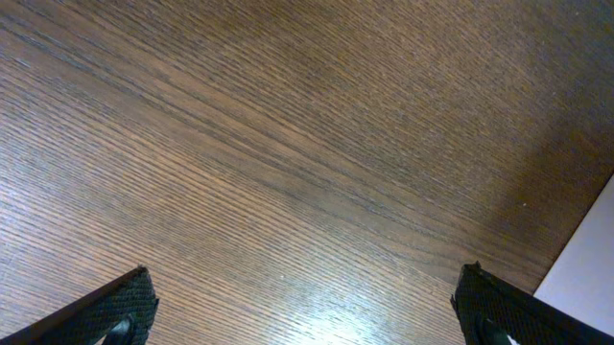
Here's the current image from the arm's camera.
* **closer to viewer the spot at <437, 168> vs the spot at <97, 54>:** spot at <97, 54>
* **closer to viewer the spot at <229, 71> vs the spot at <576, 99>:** spot at <229, 71>
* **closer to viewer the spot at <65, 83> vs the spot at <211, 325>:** spot at <65, 83>
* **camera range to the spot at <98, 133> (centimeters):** 13.2
